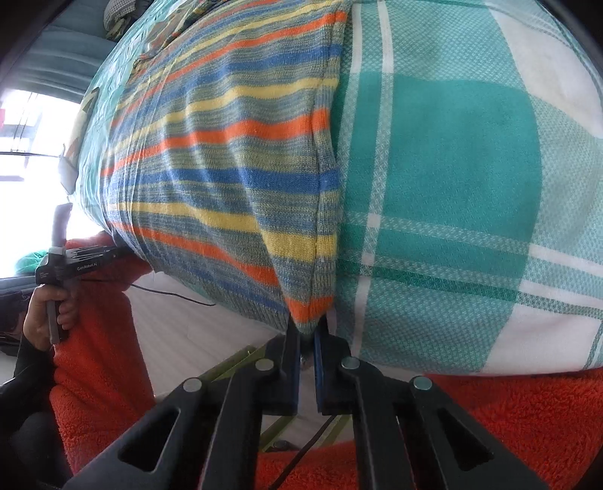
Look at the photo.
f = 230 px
depth at the point at (335, 378) (mm) = 75
the point at (379, 349) to the point at (464, 172) depth separation (mm) = 43
more remote of the point at (303, 284) and the point at (203, 195) = point at (203, 195)
estimated depth of the point at (338, 285) (mm) = 108
